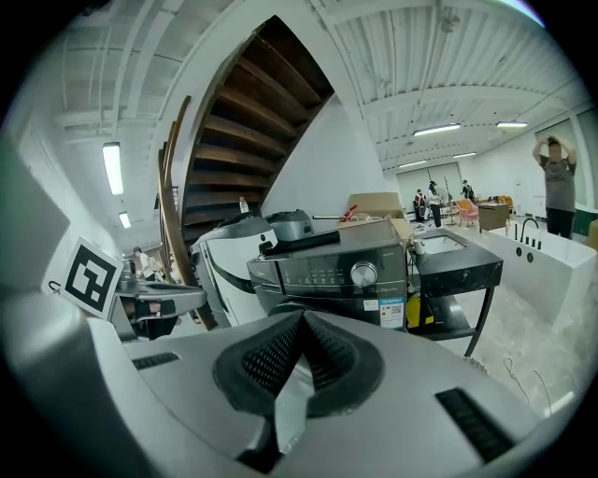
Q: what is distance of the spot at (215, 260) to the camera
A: 91.5 cm
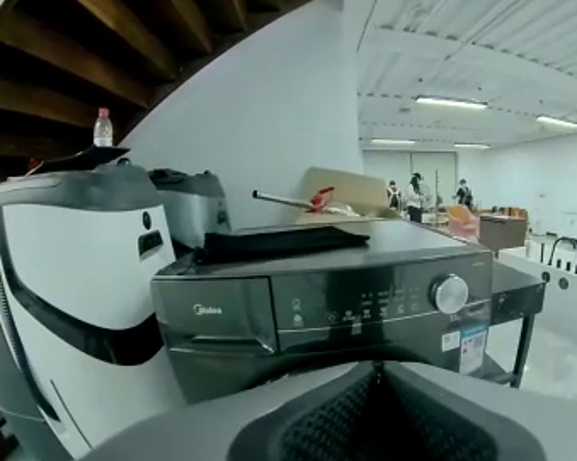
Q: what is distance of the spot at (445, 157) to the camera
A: 530.0 cm
